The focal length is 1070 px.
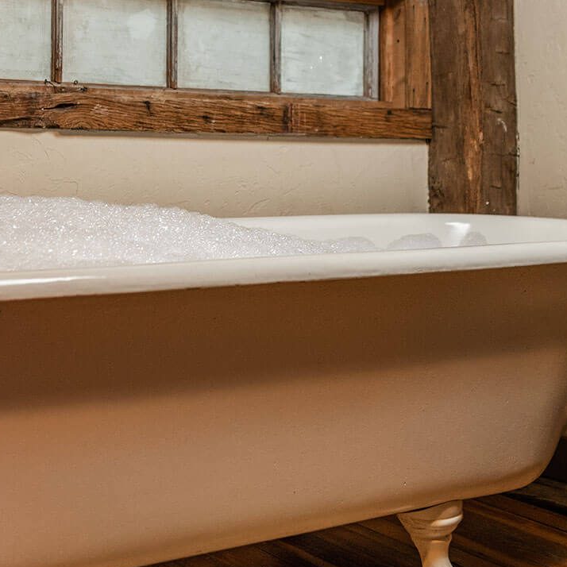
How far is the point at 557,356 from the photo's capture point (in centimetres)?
190

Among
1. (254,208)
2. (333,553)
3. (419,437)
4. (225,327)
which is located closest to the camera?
(225,327)

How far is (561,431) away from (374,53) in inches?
53.3

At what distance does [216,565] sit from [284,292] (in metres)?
0.86

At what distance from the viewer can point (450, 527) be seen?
6.22ft

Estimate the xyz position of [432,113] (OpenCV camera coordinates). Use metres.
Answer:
(0.40, -0.46, 2.89)

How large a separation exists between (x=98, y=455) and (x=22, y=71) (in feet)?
4.17

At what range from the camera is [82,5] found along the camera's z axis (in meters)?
2.52

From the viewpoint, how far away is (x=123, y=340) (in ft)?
4.69

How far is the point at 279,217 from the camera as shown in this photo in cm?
242

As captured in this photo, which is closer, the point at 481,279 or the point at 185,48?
the point at 481,279

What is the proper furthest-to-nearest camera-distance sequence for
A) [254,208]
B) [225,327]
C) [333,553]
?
[254,208]
[333,553]
[225,327]

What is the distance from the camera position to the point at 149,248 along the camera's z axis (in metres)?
1.76

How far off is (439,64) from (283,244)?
104cm

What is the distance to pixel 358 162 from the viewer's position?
2.80m

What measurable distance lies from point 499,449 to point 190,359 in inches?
26.7

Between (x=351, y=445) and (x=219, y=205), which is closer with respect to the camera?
(x=351, y=445)

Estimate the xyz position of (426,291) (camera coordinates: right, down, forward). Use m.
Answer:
(0.23, 0.01, 1.68)

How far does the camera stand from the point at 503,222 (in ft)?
7.94

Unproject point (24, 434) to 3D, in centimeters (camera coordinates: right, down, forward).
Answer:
(-34, 20, 140)

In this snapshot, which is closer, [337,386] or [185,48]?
[337,386]

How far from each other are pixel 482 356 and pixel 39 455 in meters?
0.77

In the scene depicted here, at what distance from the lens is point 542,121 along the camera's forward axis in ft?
9.05
